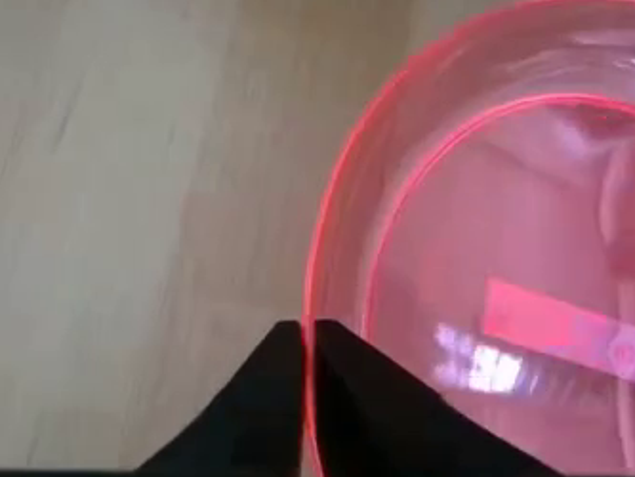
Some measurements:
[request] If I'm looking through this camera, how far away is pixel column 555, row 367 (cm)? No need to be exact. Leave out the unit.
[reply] 15
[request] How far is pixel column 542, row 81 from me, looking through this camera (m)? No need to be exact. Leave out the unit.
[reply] 0.16
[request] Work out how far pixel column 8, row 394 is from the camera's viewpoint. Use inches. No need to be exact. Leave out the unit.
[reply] 5
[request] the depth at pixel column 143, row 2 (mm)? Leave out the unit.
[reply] 162
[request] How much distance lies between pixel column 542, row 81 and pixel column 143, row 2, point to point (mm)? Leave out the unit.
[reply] 106
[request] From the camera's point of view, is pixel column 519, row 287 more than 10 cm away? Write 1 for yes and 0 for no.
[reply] 1
